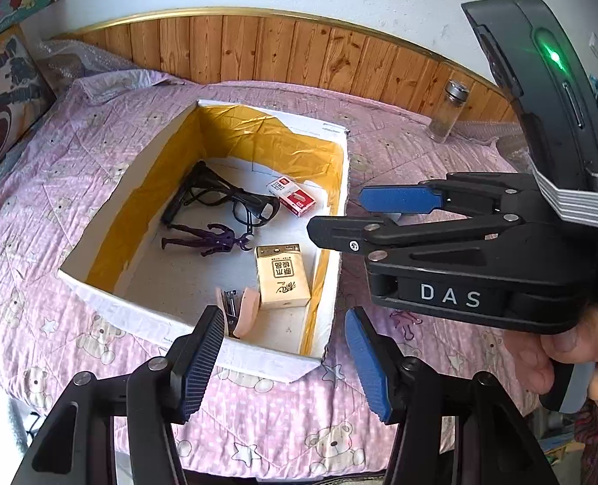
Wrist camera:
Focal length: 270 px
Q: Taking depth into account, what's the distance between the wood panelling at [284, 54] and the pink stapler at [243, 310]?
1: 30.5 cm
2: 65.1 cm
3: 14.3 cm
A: 2
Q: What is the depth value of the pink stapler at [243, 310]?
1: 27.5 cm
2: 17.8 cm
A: 1
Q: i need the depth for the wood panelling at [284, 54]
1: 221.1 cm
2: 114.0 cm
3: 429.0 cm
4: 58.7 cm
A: 4
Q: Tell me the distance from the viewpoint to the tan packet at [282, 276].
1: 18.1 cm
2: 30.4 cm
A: 2
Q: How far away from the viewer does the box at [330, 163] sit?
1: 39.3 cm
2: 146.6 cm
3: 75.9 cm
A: 1
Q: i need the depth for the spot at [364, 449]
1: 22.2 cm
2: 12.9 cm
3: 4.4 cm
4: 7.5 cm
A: 1
